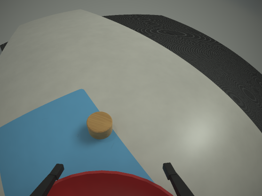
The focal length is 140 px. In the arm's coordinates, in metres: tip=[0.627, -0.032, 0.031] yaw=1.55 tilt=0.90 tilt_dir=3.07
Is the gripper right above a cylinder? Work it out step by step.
Cylinder: at (99, 125)
Where the gripper would land, going straight down: (112, 172)
Gap right in the image: about -0.020 m
Gap up in the image: about 0.077 m
Image right, in the arm's axes = (cos(yaw), sin(yaw)) = (cos(1.55), sin(1.55)) = (0.021, 1.000)
Image up, in the arm's axes = (-sin(yaw), cos(yaw)) = (-1.000, 0.021)
Move = gap right * image right + gap up * image up = -0.020 * (0.021, 1.000) + 0.077 * (-1.000, 0.021) = (-0.077, -0.018) m
New position = tip + move = (0.627, -0.032) + (-0.077, -0.018) = (0.550, -0.050) m
Length of the move = sqrt((-0.077)^2 + (-0.018)^2) = 0.079 m
Lined up (within 0.02 m)? 0.079 >= 0.02, so no
